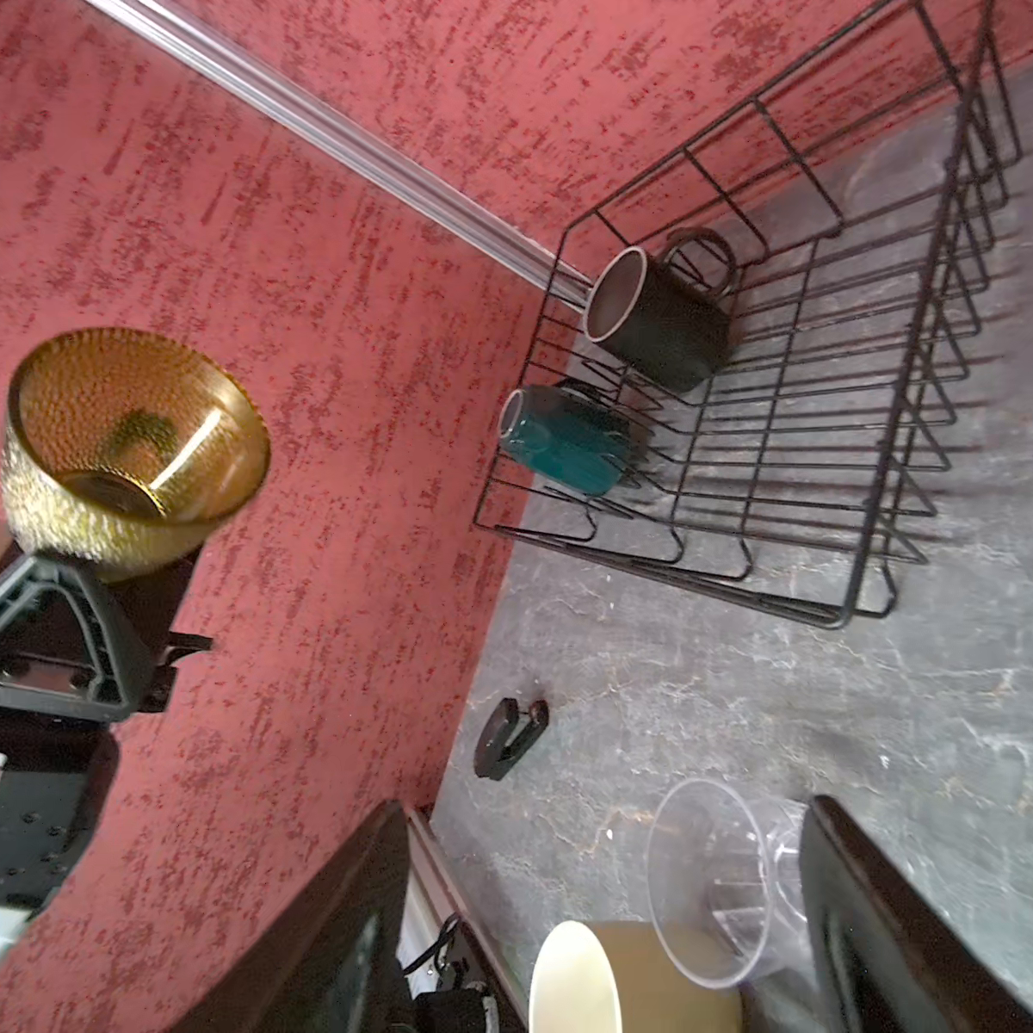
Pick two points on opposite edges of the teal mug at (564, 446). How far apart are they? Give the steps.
Real size ≈ 8.0 cm
Edges: (549, 478), (588, 398)
Size in the image = √((588 - 549)² + (478 - 398)²) = 89 px
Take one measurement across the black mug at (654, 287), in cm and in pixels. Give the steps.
Real size ≈ 11.6 cm
Edges: (613, 259), (728, 337)
Size in the image = √((728 - 613)² + (337 - 259)²) = 139 px
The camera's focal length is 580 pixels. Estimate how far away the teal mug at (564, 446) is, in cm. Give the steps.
Distance from the camera = focal length · real size / size in the image = 580 · 8.0 / 89 = 52.1 cm
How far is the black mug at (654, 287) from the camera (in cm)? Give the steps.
Distance from the camera = focal length · real size / size in the image = 580 · 11.6 / 139 = 48.4 cm
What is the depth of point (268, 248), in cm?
67.6
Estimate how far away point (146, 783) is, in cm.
63.4
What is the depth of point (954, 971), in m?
0.061
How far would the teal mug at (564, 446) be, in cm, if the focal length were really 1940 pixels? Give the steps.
Distance from the camera = focal length · real size / size in the image = 1940 · 8.0 / 89 = 174.4 cm
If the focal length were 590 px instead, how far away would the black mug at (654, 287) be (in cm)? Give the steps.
Distance from the camera = focal length · real size / size in the image = 590 · 11.6 / 139 = 49.2 cm
